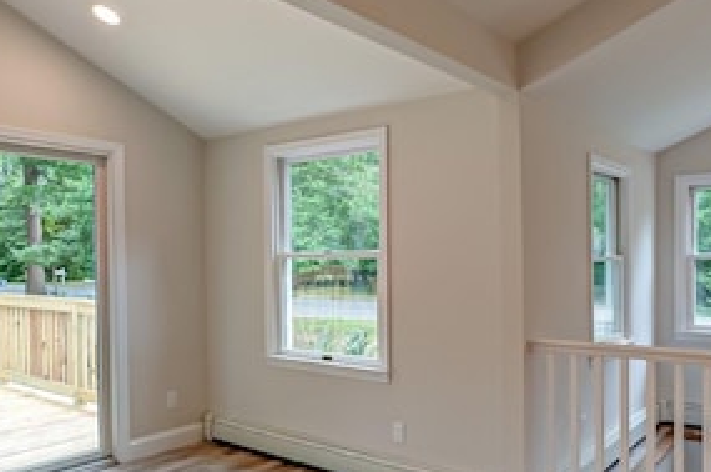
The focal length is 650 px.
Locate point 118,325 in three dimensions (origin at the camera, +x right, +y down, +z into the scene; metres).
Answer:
(-1.58, 0.62, 4.40)

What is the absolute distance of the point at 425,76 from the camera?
137 inches

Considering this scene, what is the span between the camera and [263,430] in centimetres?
447

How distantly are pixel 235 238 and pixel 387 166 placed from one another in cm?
144

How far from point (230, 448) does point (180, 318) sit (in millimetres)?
1007

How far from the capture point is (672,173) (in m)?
5.23

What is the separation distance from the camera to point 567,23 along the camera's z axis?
10.2 ft

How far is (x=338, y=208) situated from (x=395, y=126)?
2.30ft

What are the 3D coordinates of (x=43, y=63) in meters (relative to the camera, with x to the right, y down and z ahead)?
(-1.86, -1.02, 4.07)

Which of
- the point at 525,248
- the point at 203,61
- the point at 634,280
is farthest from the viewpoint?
the point at 634,280

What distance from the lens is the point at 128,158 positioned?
4.45 meters

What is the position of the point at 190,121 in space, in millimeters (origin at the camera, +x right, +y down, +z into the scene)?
(-1150, -796, 4700)

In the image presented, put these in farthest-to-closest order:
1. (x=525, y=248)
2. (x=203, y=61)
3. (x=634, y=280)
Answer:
(x=634, y=280), (x=203, y=61), (x=525, y=248)

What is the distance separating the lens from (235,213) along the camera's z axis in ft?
15.5

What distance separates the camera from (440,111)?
3629mm

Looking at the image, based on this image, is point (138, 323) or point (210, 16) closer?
point (210, 16)

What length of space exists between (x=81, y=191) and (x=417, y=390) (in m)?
2.55

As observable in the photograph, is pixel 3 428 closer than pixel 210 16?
No

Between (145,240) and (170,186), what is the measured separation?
1.47 ft

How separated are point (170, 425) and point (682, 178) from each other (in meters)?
4.42

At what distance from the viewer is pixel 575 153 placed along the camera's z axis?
3.83m

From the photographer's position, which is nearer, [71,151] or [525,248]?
[525,248]

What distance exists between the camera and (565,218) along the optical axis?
370cm
